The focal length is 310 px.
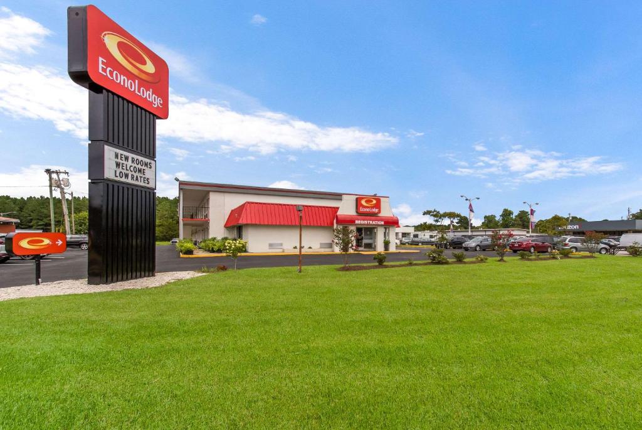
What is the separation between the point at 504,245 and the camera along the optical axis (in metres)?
18.1

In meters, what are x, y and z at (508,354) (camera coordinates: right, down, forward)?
(2.74, 2.04, 4.49)

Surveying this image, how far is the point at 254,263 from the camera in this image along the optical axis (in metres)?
18.3

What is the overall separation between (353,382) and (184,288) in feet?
25.4

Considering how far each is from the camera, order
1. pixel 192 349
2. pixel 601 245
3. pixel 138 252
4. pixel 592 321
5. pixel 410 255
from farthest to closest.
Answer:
pixel 601 245 → pixel 410 255 → pixel 138 252 → pixel 592 321 → pixel 192 349

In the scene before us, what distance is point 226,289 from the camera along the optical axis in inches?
372

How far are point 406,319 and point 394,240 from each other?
2670cm

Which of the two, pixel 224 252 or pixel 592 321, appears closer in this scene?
pixel 592 321

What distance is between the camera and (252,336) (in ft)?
17.3

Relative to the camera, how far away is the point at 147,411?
3.16 m

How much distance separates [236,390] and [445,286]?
8.14 metres

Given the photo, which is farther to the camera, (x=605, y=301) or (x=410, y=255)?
(x=410, y=255)

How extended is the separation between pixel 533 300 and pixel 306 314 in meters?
6.06

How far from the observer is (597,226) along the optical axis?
202ft

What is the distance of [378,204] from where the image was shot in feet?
101

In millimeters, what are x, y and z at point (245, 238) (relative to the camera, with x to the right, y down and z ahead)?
(-6710, 2060, 27281)

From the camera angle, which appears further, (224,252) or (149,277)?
(224,252)

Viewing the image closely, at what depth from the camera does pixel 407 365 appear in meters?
4.15

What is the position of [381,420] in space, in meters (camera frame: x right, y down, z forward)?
(0.60, 2.03, 3.03)

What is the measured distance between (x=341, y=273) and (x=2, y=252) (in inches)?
819

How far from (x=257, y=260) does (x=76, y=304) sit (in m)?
13.1

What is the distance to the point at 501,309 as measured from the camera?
7051 mm

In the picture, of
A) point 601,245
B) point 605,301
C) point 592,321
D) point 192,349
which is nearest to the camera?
point 192,349
